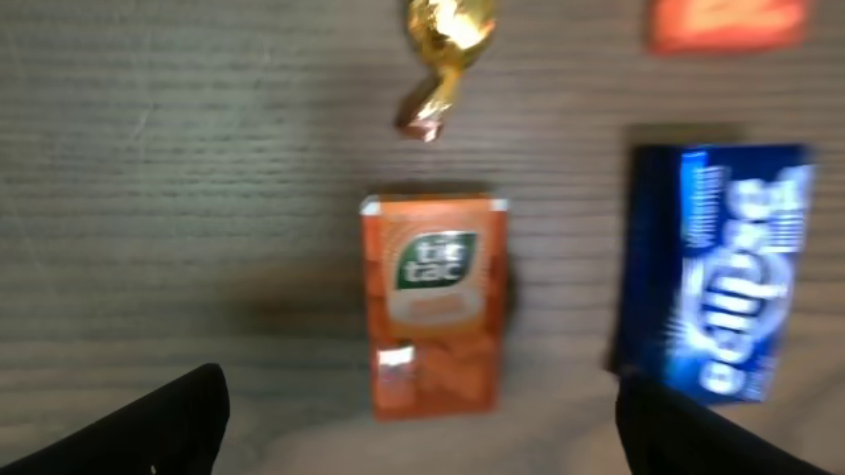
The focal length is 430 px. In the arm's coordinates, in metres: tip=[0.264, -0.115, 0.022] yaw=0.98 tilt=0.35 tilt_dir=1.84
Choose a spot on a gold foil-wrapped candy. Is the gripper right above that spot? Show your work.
Gold foil-wrapped candy: at (442, 38)
Going straight down, the gripper lands at: (404, 366)
Offset right in the picture ≈ 0.010 m
Offset up in the picture ≈ 0.080 m
Picture right, in the arm's axes = (cos(yaw), sin(yaw)) = (cos(0.98), sin(0.98)) = (0.557, 0.830)
Picture up, in the arm's axes = (-sin(yaw), cos(yaw)) = (-0.830, 0.557)
Move = offset right × picture right + offset up × picture up = 0.010 × (0.557, 0.830) + 0.080 × (-0.830, 0.557) = (-0.061, 0.053) m
Goal = tip + move = (0.264, -0.115) + (-0.061, 0.053) = (0.203, -0.062) m
Length of the move = √((-0.061)² + 0.053²) = 0.081 m
Lined up (within 0.02 m)? 0.081 ≥ 0.02, so no
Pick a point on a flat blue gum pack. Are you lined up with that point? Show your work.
Flat blue gum pack: at (720, 269)
Going straight down, the gripper lands at: (404, 366)
Offset right in the picture ≈ 0.081 m
Offset up in the picture ≈ 0.025 m
Picture right, in the arm's axes = (cos(yaw), sin(yaw)) = (cos(0.98), sin(0.98)) = (0.557, 0.830)
Picture up, in the arm's axes = (-sin(yaw), cos(yaw)) = (-0.830, 0.557)
Move = offset right × picture right + offset up × picture up = 0.081 × (0.557, 0.830) + 0.025 × (-0.830, 0.557) = (0.024, 0.081) m
Goal = tip + move = (0.264, -0.115) + (0.024, 0.081) = (0.288, -0.034) m
Length of the move = √(0.024² + 0.081²) = 0.084 m
Lined up (within 0.02 m)? 0.084 ≥ 0.02, so no
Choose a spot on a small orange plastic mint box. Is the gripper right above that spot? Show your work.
Small orange plastic mint box: at (433, 304)
Going straight down, the gripper lands at: (404, 366)
Offset right in the picture ≈ 0.008 m
Offset up in the picture ≈ 0.017 m
Picture right, in the arm's axes = (cos(yaw), sin(yaw)) = (cos(0.98), sin(0.98)) = (0.557, 0.830)
Picture up, in the arm's axes = (-sin(yaw), cos(yaw)) = (-0.830, 0.557)
Move = offset right × picture right + offset up × picture up = 0.008 × (0.557, 0.830) + 0.017 × (-0.830, 0.557) = (-0.010, 0.016) m
Goal = tip + move = (0.264, -0.115) + (-0.010, 0.016) = (0.254, -0.099) m
Length of the move = √((-0.010)² + 0.016²) = 0.019 m
Lined up (within 0.02 m)? 0.019 < 0.02, so yes
